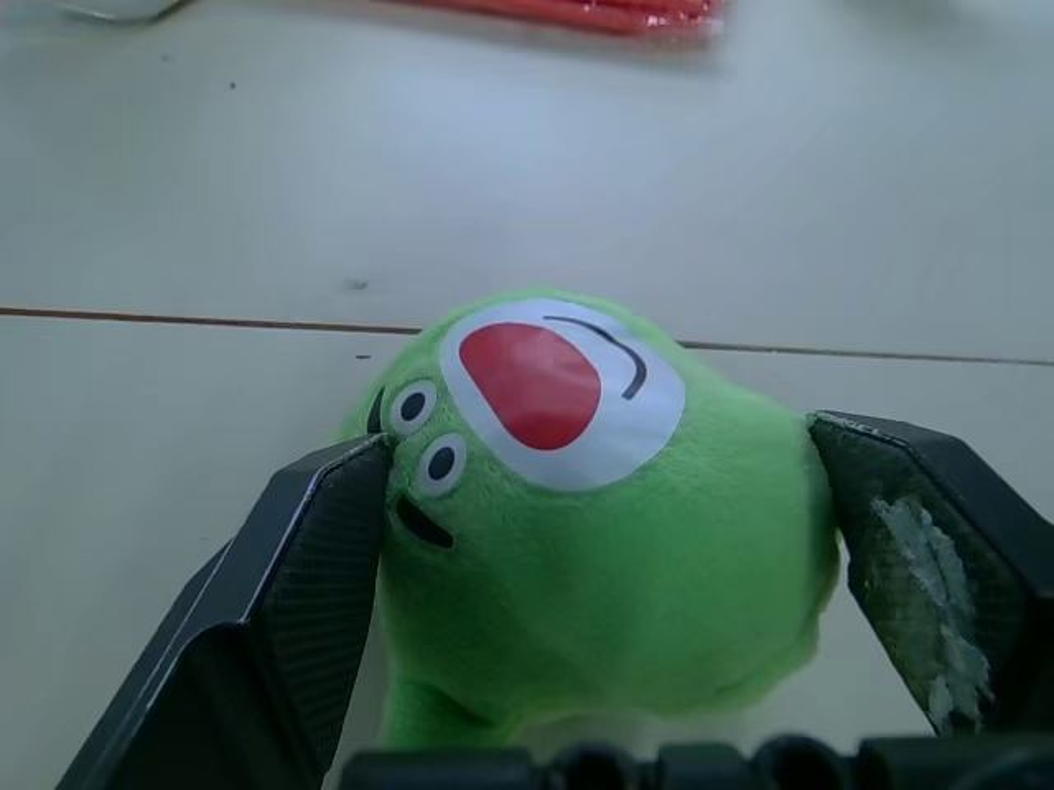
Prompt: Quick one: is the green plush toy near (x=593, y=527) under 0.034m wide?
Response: nope

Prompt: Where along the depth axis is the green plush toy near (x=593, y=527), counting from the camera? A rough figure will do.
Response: 8cm

